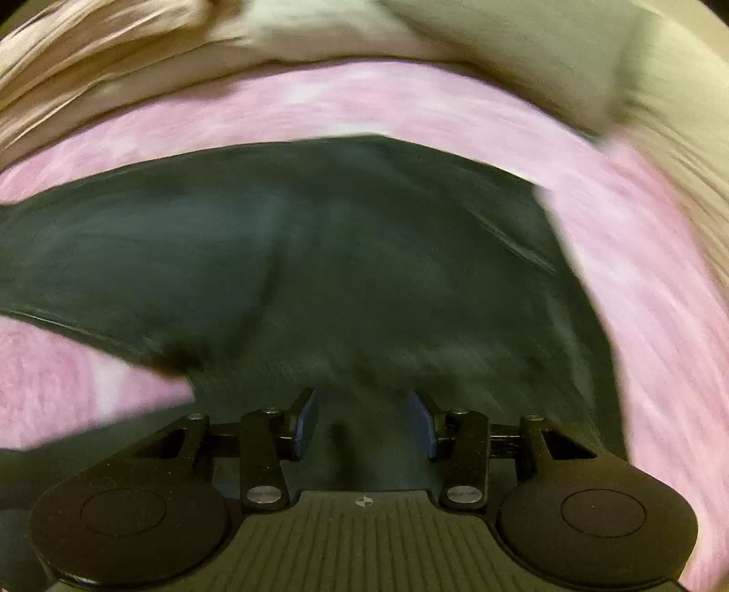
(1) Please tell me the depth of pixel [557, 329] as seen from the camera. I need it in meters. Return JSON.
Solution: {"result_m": 0.231}
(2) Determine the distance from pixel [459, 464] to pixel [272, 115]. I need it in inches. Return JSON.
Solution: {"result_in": 16.9}
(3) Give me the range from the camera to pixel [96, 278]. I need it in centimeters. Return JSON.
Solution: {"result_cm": 27.5}
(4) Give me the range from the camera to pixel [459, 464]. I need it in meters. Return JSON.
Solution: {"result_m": 0.067}
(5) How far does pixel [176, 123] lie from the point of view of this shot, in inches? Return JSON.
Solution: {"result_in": 15.1}
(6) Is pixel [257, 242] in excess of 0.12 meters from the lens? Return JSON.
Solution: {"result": true}
